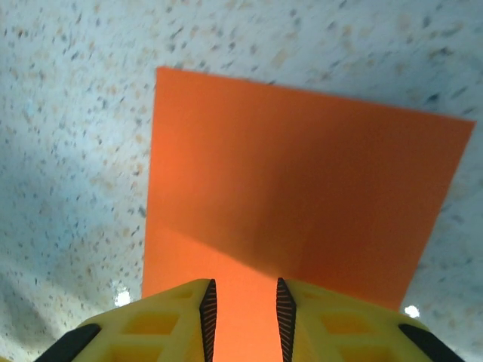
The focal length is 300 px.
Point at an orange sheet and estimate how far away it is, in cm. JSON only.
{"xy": [312, 188], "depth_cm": 9.1}
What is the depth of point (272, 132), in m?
0.092
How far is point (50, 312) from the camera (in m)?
0.167
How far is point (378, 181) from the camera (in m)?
0.084
